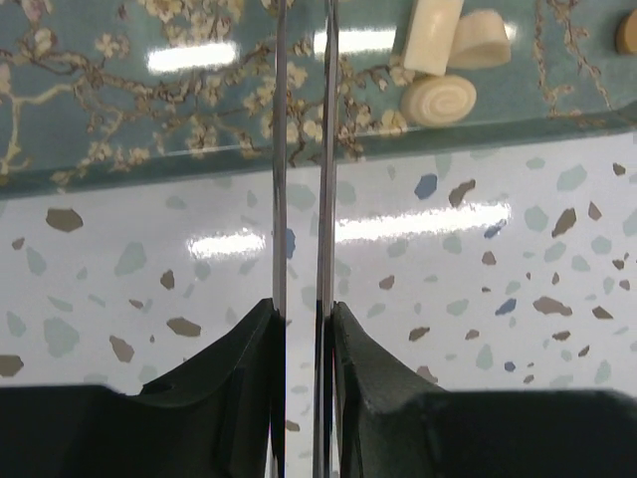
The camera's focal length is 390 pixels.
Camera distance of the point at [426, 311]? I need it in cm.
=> 25.4 centimeters
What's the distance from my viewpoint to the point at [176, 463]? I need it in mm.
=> 53 millimeters
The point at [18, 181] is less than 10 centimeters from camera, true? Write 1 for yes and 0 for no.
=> 0
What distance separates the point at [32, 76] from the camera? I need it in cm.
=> 18.5 centimeters
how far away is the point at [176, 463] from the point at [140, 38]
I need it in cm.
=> 19.5 centimeters
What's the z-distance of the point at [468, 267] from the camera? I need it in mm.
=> 247 millimeters
